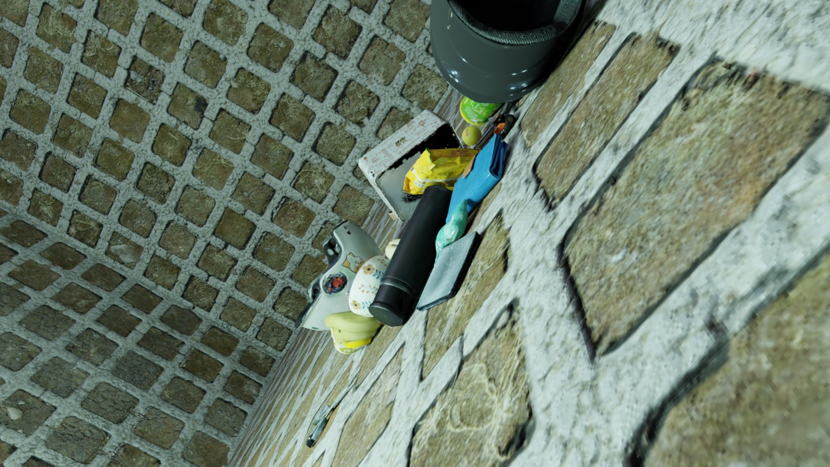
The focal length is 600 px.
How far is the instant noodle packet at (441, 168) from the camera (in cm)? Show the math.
Opposite edges: (403, 190), (478, 150)
Actual size ≈ 14.8 cm
Apparent size = √((478 − 403)² + (190 − 150)²) = 85 px
Distance = focal length × actual size / apparent size = 600 × 14.8 / 85 = 104.5 cm
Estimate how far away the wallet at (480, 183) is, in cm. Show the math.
Opposite edges: (505, 141), (446, 221)
Actual size ≈ 15.5 cm
Apparent size = √((505 − 446)² + (221 − 141)²) = 99 px
Distance = focal length × actual size / apparent size = 600 × 15.5 / 99 = 93.9 cm
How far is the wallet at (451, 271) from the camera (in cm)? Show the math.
Opposite edges: (476, 232), (417, 309)
Actual size ≈ 13.1 cm
Apparent size = √((476 − 417)² + (309 − 232)²) = 97 px
Distance = focal length × actual size / apparent size = 600 × 13.1 / 97 = 81.0 cm
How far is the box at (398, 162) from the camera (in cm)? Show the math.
Opposite edges: (377, 193), (456, 134)
Actual size ≈ 19.2 cm
Apparent size = √((456 − 377)² + (193 − 134)²) = 99 px
Distance = focal length × actual size / apparent size = 600 × 19.2 / 99 = 116.4 cm
